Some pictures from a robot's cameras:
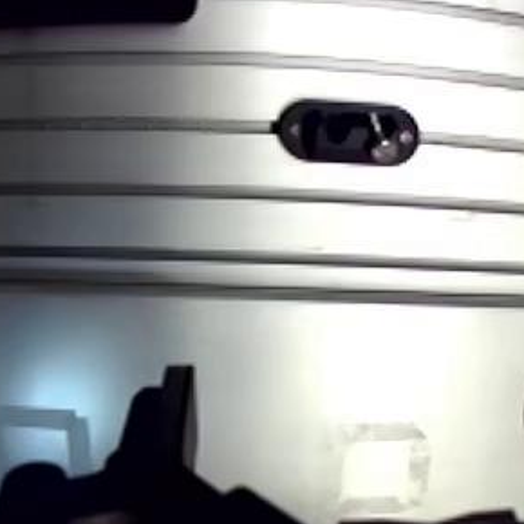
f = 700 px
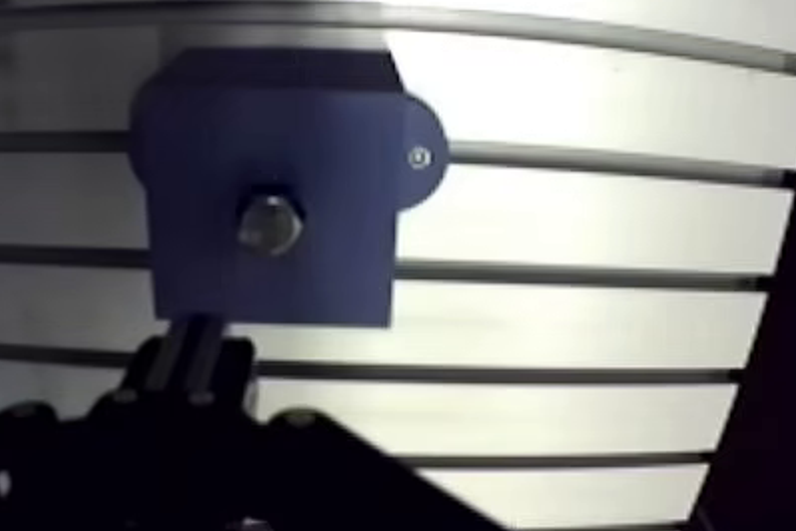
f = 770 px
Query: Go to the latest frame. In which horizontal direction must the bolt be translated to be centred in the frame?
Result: right
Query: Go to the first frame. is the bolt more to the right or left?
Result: right
